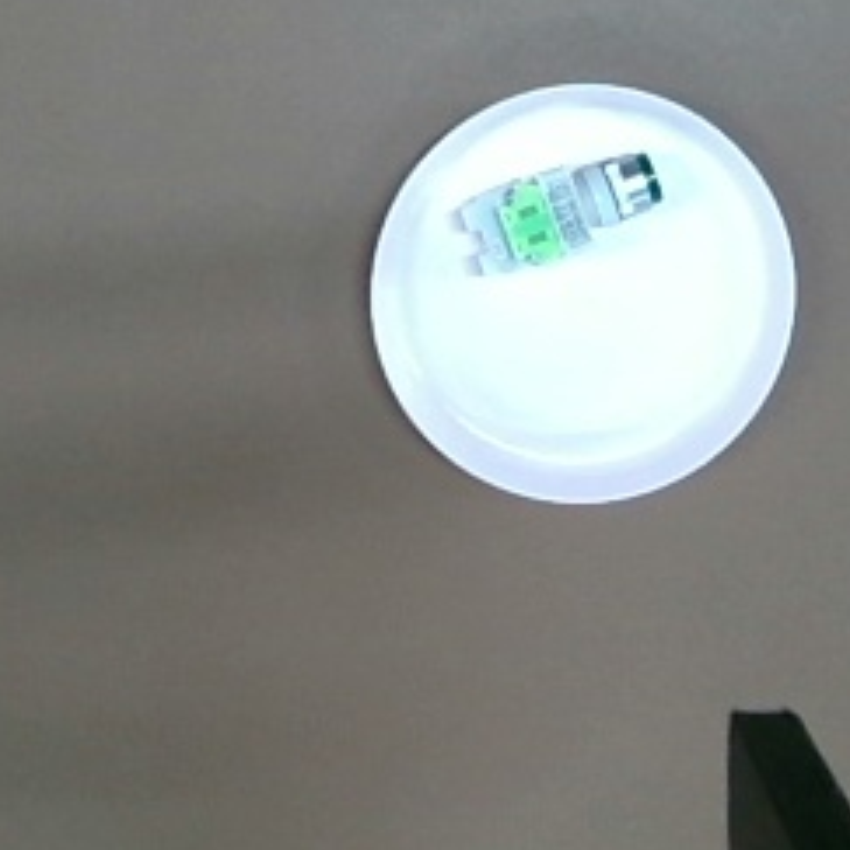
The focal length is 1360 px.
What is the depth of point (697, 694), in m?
0.63
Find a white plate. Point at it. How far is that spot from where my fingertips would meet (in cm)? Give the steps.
Where the fingertips would meet: at (331, 739), depth ≈ 16.4 cm
White plate: at (589, 379), depth ≈ 61.0 cm
Ahead = object depth − fingertip depth = 61.0 − 16.4 = 44.6 cm
Right of the fingertips ≈ 8.7 cm
Down from the fingertips ≈ 0.0 cm
Distance = √(ahead² + right² + down²) = √(44.6² + 8.7² + 0.0²) = 45.4 cm
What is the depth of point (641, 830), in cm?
63.7
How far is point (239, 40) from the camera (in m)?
0.59
